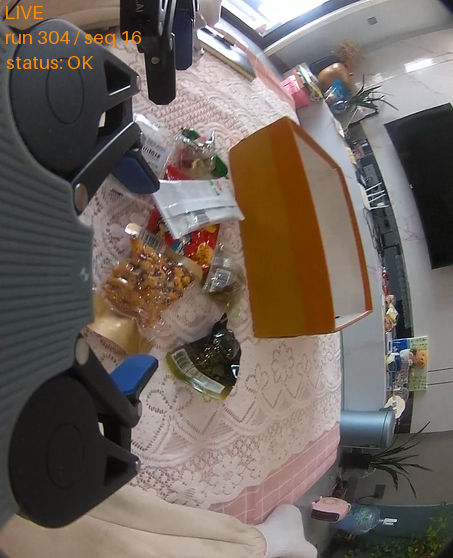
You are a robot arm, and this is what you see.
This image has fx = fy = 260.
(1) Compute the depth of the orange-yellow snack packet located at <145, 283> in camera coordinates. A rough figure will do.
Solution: 218 mm.
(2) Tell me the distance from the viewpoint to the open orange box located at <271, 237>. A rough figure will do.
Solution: 322 mm.
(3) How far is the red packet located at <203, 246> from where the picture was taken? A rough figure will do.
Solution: 275 mm.
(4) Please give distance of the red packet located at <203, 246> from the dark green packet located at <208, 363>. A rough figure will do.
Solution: 124 mm.
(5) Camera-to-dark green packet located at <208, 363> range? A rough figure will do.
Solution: 264 mm.
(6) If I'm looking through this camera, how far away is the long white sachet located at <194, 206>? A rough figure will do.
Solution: 257 mm.
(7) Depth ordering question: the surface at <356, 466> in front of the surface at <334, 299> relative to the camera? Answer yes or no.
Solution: No.
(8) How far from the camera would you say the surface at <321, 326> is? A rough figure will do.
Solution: 271 mm.
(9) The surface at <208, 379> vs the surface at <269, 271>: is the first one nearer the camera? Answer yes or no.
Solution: Yes.
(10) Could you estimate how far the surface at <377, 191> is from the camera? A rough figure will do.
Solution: 1618 mm.
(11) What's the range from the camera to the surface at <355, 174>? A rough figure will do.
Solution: 1572 mm.
